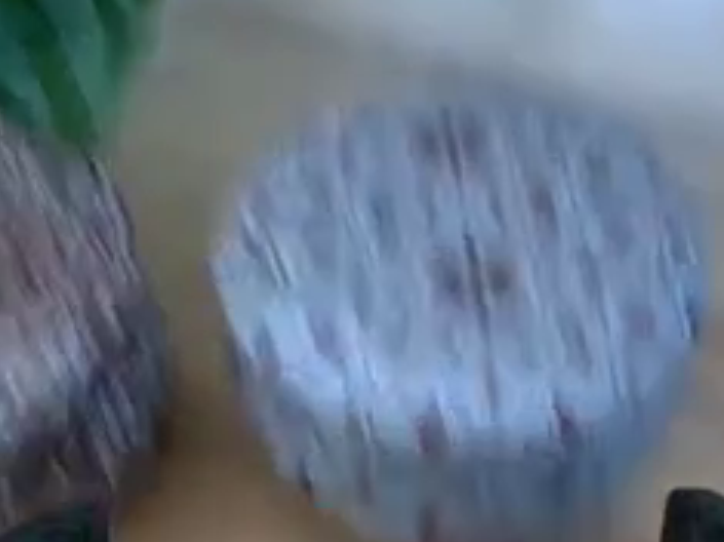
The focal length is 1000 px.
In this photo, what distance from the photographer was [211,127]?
0.211 m

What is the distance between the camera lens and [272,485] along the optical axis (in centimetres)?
15.3

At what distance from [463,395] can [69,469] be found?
0.052 m

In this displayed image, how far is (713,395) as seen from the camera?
161 mm

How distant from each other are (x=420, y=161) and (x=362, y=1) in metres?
0.113

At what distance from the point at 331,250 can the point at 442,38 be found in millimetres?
115

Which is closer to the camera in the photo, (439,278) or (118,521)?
(439,278)

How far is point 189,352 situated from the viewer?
0.557 feet

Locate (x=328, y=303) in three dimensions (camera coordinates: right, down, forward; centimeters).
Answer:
(-0.4, 0.4, 12.1)

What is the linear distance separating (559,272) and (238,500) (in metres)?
0.062

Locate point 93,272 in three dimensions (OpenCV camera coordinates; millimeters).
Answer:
(-35, 0, 127)

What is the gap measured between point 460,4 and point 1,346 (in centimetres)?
14.9

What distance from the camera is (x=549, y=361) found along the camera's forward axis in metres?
0.115

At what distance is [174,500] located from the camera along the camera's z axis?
0.497 ft

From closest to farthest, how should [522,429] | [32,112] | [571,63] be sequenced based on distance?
[522,429] → [32,112] → [571,63]

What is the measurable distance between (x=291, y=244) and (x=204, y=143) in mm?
87

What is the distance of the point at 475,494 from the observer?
117mm

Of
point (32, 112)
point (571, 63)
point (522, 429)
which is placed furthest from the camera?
point (571, 63)

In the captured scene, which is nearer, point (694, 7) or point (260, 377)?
point (260, 377)

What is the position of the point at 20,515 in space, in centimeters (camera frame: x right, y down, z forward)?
(-4.5, 3.2, 12.6)

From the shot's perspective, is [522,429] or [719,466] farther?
[719,466]

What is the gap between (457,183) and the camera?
0.436ft

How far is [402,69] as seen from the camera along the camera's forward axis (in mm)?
222
